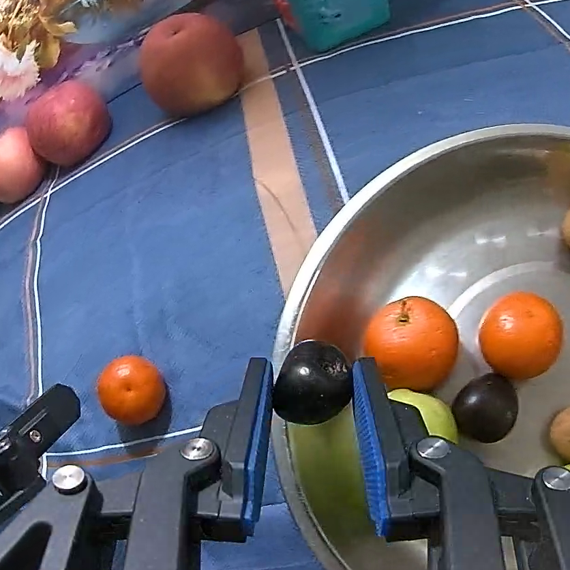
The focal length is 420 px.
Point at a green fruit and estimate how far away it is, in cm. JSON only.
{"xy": [440, 423], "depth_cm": 14.2}
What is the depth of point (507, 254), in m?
0.190
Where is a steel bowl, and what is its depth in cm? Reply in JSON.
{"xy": [508, 180], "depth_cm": 19.0}
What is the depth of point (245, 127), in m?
0.271
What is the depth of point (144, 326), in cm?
23.3
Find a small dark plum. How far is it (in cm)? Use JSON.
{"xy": [315, 386], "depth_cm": 11.7}
